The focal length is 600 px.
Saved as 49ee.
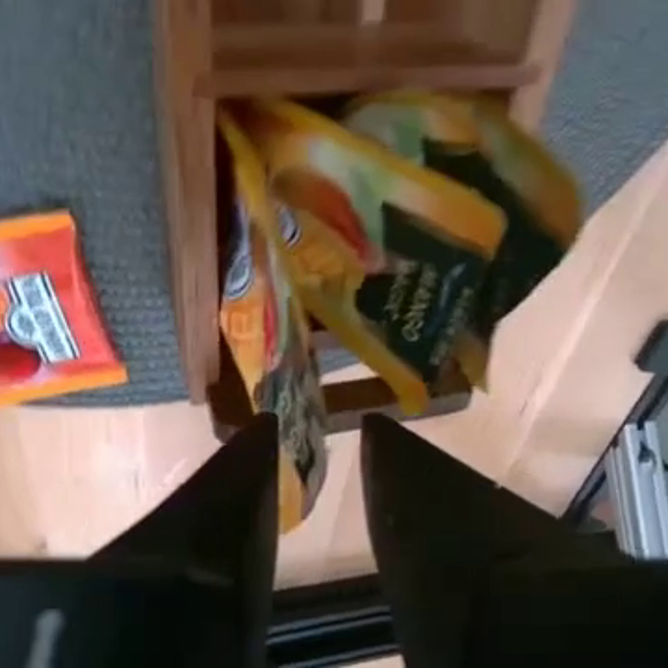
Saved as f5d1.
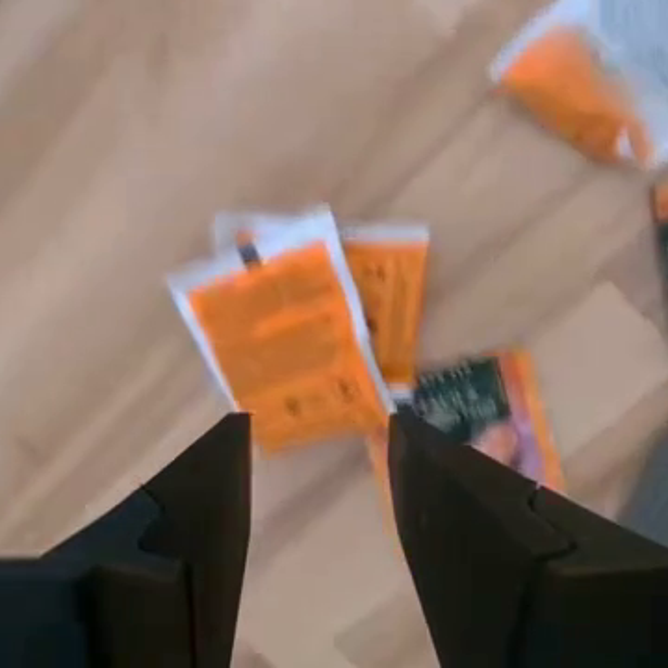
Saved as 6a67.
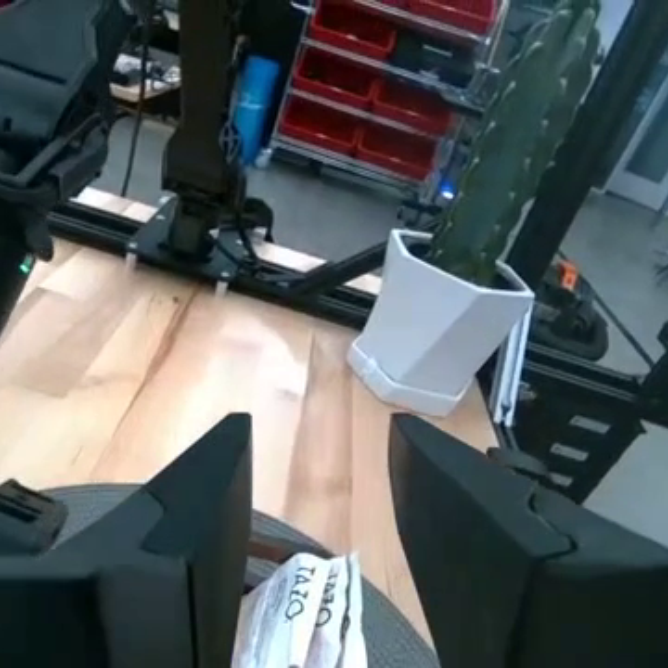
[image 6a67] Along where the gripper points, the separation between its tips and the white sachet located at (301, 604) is 12 centimetres.
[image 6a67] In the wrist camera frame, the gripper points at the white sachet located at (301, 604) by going down.
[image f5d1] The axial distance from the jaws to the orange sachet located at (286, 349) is 11 centimetres.
